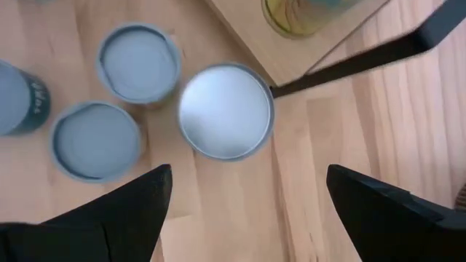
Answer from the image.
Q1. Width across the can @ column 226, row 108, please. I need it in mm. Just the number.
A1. 62

